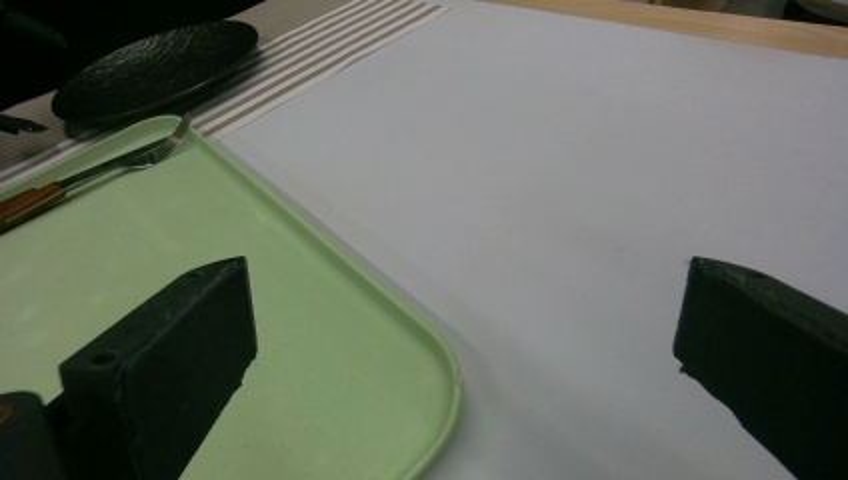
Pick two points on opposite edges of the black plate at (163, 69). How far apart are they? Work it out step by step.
Physical size ≈ 20.3 cm
Opposite edges: (54, 113), (257, 32)
Size in pixels = √((257 − 54)² + (113 − 32)²) = 219 px
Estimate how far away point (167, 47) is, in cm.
49.0
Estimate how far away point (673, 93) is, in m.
0.29
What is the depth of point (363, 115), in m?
0.34
